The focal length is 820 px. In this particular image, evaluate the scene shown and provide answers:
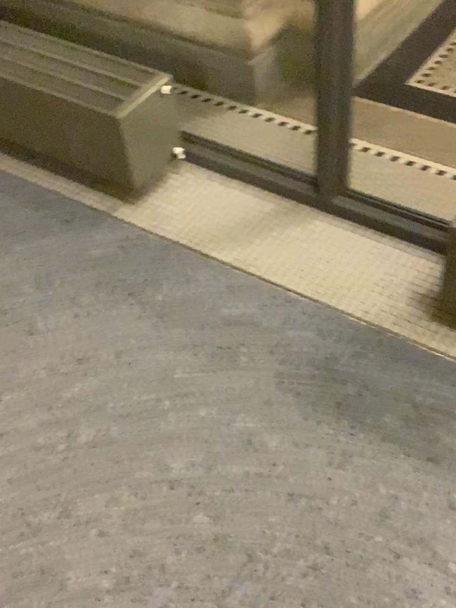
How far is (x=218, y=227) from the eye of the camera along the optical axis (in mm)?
2002

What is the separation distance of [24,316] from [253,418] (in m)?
0.59

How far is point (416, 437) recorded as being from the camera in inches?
60.5

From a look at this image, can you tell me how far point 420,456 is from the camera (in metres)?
1.51

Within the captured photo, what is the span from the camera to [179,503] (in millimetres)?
1488

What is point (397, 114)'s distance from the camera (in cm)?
231

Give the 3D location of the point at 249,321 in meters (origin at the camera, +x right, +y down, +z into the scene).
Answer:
(0.05, 0.04, 1.78)

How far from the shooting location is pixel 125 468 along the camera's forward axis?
60.9 inches

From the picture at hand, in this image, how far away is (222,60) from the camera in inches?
93.4

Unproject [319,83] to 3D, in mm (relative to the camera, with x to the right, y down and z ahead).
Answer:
(198, -476, 1769)

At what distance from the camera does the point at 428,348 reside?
1.68m

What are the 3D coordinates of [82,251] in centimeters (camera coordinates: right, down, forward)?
(-35, -13, 198)

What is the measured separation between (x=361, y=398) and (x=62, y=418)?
592 millimetres

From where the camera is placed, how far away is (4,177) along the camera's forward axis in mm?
2207

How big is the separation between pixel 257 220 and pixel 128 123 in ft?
1.26

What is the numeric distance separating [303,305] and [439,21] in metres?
1.36
